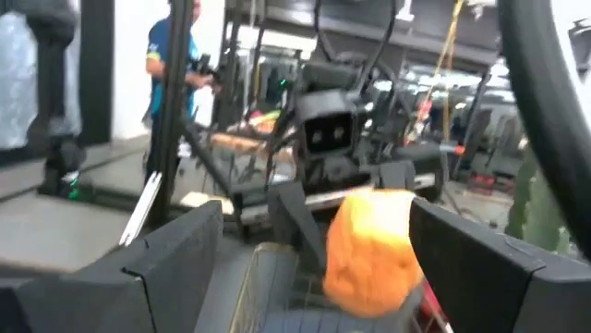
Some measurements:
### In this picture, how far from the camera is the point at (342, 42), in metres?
4.328 metres

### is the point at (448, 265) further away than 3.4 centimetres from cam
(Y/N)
Y

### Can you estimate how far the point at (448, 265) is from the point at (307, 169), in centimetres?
18.0 centimetres

